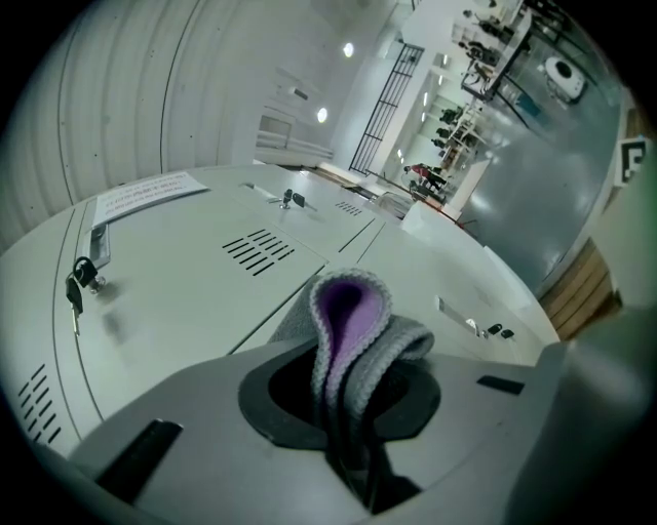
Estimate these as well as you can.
The spot at (244, 246) has a depth from the camera of 17 centimeters.
The spot at (277, 159) has a depth from the camera of 380 centimeters.
The spot at (387, 170) has a depth from the camera of 514 centimeters.
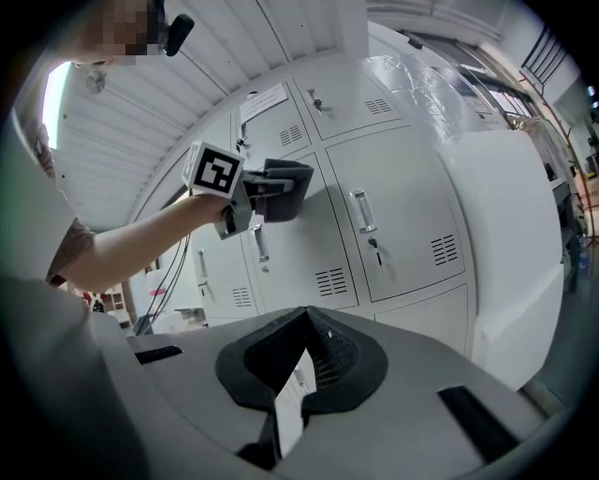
The spot at (216, 219) has a depth from the camera of 23 centimeters.
The spot at (354, 207) has a depth from the camera of 32 centimeters.
The spot at (343, 150) has a depth from the camera of 34 centimeters.
